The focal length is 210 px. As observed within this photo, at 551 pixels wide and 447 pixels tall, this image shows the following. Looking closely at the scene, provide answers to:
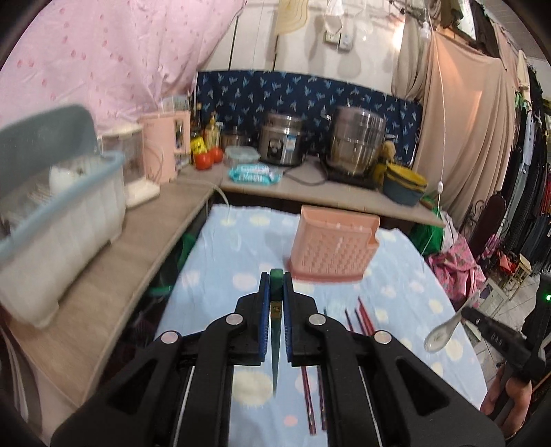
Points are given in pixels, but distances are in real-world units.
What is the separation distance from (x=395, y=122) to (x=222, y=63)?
1.173 m

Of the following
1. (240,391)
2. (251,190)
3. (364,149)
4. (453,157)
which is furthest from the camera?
(453,157)

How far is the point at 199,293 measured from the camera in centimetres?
36.9

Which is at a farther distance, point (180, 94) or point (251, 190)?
point (180, 94)

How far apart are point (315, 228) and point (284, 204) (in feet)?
1.529

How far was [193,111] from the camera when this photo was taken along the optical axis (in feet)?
3.663

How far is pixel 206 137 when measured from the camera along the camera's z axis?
3.415ft

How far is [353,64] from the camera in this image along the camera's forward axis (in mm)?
1020

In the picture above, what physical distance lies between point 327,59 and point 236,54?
23.14 inches

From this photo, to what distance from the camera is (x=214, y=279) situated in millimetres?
407

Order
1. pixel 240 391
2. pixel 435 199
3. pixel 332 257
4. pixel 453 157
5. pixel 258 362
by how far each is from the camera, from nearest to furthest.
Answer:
pixel 258 362 → pixel 240 391 → pixel 332 257 → pixel 453 157 → pixel 435 199

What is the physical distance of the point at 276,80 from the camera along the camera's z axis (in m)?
1.035

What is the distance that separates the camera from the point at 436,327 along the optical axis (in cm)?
34.1

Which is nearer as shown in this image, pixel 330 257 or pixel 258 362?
pixel 258 362

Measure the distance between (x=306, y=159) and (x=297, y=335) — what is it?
50.77 inches

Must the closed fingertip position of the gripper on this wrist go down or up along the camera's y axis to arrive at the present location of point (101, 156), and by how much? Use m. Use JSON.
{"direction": "up", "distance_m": 0.193}

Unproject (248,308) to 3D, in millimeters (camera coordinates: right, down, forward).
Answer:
(-12, 37, 85)

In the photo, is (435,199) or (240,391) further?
(435,199)

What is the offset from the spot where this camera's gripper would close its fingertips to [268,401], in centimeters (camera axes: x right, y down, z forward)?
(-1.0, 22.2, 9.3)

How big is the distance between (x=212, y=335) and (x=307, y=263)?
37.3 cm

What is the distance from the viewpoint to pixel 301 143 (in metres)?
1.009

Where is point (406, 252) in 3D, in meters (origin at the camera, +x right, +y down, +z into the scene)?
(0.431, 0.097, 0.603)

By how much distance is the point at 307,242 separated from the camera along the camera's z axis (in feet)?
1.308

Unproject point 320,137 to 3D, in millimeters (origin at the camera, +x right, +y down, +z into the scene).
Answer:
(274, -537, 1224)

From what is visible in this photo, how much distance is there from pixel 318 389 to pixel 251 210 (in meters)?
0.535

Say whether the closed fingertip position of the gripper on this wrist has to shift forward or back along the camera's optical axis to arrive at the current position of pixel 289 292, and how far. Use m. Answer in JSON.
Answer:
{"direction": "back", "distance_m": 0.034}

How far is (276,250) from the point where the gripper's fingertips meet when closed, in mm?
388
